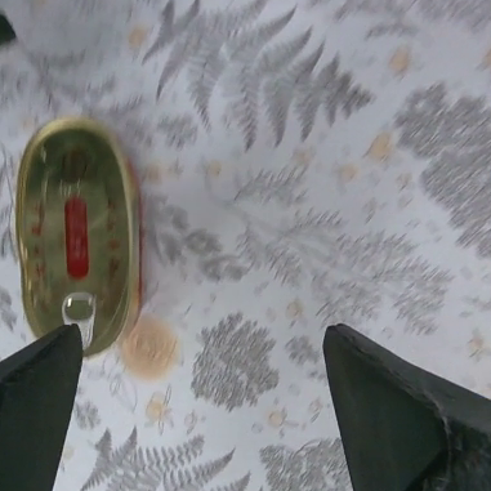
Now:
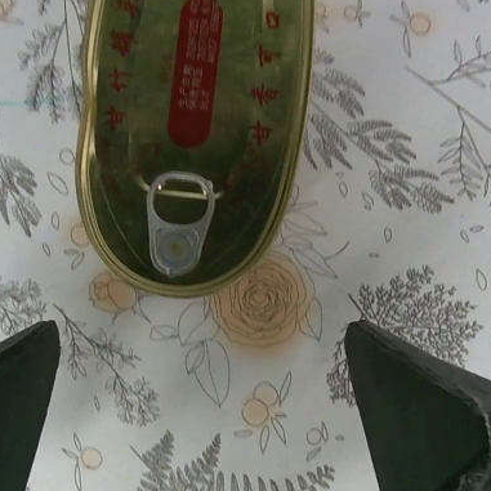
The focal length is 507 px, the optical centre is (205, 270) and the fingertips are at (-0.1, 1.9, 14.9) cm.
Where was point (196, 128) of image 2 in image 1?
[81, 268]
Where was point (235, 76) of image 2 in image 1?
[97, 237]
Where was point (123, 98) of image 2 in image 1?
[41, 259]
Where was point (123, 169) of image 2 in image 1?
[47, 296]
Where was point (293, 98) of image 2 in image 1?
[127, 244]
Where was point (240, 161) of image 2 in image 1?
[106, 282]
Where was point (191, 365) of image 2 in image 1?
[113, 390]
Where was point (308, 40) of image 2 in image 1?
[130, 214]
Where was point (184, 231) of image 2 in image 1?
[83, 324]
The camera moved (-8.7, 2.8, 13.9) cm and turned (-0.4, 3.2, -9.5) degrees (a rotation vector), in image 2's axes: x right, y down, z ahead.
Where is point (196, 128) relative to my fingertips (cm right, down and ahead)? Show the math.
Match in image 1: (81, 268)
Lens distortion: small
Without the rotation = (81, 268) rotated by (0.4, -3.2, 9.5) degrees = (53, 241)
Disparity in x = 53 - 196 = -143 px
Pixels from centre = 53 - 205 = -152 px
Depth = (focal length × move right - pixels from centre × move ahead) / disparity = (507 × (-8.7) - (-152) × 13.9) / (-143) = (-4410.9 - (-2112.8)) / (-143) = -2298.1 / (-143) = 16.1 cm
Right of the camera = (x - centre x) × depth / focal length = (196 - 205) × 16.1 / 507 = -0.3 cm
Down from the camera = (y - centre y) × depth / focal length = (128 - 270) × 16.1 / 507 = -4.5 cm
Offset = (right, down, depth) - fingertips = (-0.3, -4.5, 16.1) - (-0.1, 1.9, 14.9) = (-0.2, -6.4, 1.2) cm
Between the fingers? no
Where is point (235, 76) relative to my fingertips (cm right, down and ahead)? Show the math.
Match in image 1: (97, 237)
Lens distortion: small
Without the rotation = (97, 237) rotated by (0.4, -3.2, 9.5) degrees = (74, 213)
Disparity in x = 74 - 235 = -161 px
Pixels from centre = 74 - 205 = -131 px
Depth = (focal length × move right - pixels from centre × move ahead) / disparity = (507 × (-8.7) - (-131) × 13.9) / (-161) = (-4410.9 - (-1820.9)) / (-161) = -2590 / (-161) = 16.1 cm
Right of the camera = (x - centre x) × depth / focal length = (235 - 205) × 16.1 / 507 = 1.0 cm
Down from the camera = (y - centre y) × depth / focal length = (76 - 270) × 16.1 / 507 = -6.2 cm
Offset = (right, down, depth) - fingertips = (1.0, -6.2, 16.1) - (-0.1, 1.9, 14.9) = (1.1, -8.1, 1.2) cm
Between the fingers? no
